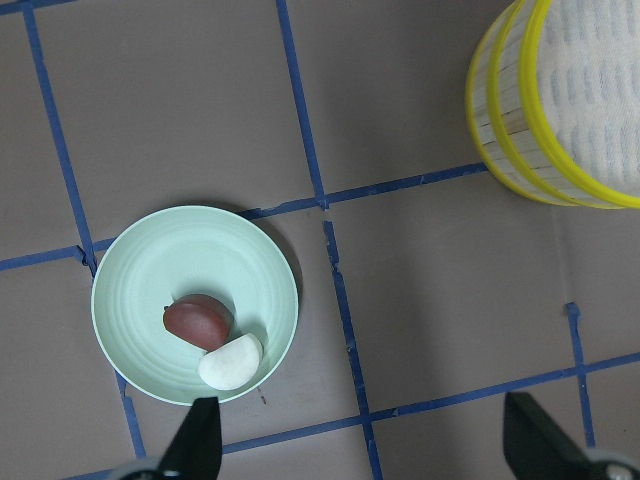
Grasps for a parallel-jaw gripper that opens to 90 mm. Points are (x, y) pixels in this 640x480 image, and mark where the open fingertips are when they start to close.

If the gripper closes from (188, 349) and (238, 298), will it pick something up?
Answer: Yes

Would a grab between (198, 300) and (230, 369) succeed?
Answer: No

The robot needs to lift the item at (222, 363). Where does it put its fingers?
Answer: [[189, 363], [240, 306]]

